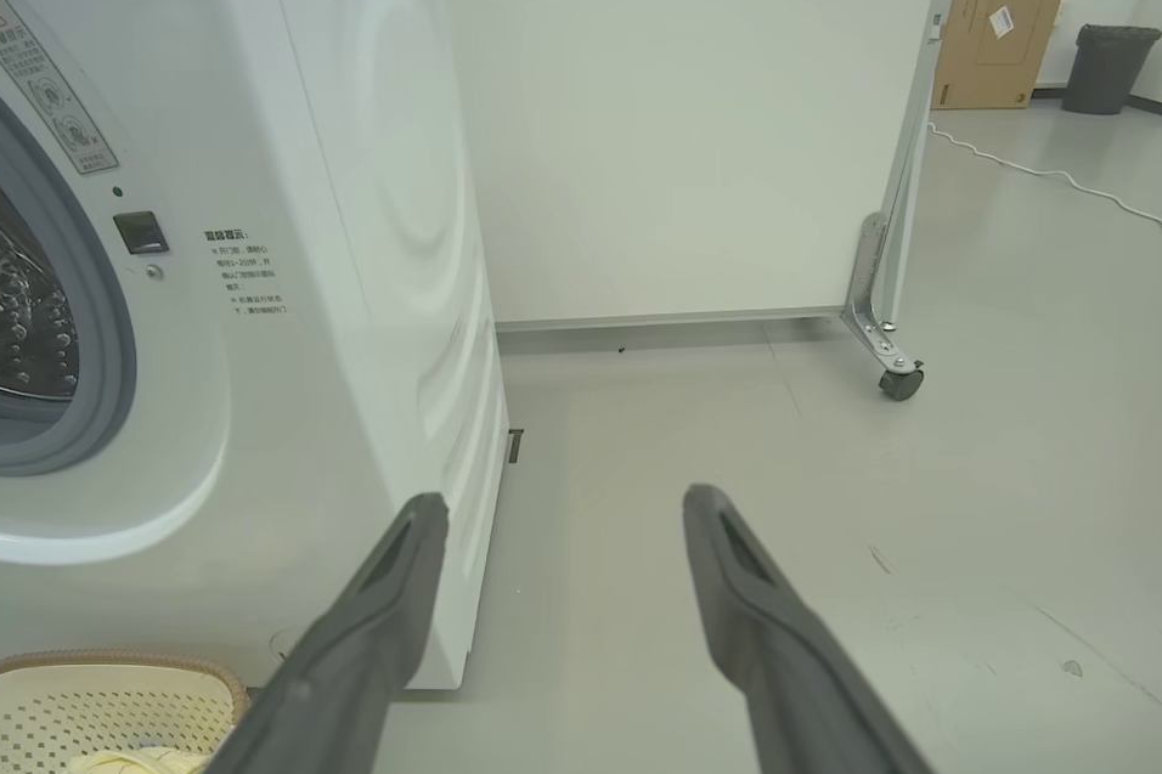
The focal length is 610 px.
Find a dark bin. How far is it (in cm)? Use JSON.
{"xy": [1111, 45], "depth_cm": 215.4}
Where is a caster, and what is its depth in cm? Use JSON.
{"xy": [901, 383], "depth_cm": 87.8}
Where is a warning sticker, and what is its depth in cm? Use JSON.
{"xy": [74, 134], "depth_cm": 27.7}
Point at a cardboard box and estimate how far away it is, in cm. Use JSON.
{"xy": [998, 27], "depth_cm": 218.2}
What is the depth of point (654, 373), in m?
1.005
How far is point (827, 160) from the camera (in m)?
0.856
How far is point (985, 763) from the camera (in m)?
0.492
